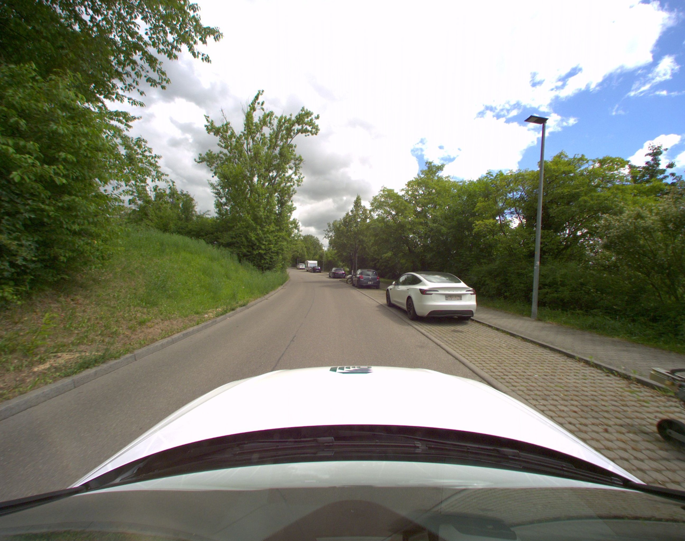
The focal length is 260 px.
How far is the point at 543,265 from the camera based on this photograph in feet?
30.8

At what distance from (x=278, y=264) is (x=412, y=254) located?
1164cm

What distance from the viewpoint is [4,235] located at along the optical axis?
292 cm

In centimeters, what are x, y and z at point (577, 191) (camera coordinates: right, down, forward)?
(715, -238, 798)

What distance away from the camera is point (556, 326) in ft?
21.4

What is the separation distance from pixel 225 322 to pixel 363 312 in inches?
176

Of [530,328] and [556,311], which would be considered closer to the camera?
[530,328]

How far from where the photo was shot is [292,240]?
102 ft

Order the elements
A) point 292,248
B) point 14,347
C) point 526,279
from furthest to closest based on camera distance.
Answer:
point 292,248, point 526,279, point 14,347

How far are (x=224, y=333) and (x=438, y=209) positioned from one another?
14.4 m

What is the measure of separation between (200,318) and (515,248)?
12680 millimetres

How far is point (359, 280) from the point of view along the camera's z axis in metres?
19.3

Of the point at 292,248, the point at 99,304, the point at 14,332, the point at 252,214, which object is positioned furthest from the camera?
the point at 292,248

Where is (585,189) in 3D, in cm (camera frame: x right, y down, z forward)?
(742, -245, 799)

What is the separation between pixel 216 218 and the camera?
21.8 meters

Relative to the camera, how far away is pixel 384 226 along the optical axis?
21590mm

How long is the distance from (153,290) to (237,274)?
807 cm

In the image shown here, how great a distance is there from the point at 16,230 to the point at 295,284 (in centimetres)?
2002

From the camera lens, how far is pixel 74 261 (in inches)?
214

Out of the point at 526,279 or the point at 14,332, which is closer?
the point at 14,332

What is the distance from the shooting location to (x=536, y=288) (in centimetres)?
767

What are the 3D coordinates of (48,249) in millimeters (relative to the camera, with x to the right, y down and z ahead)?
(-5234, -343, 4491)

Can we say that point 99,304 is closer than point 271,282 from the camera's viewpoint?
Yes
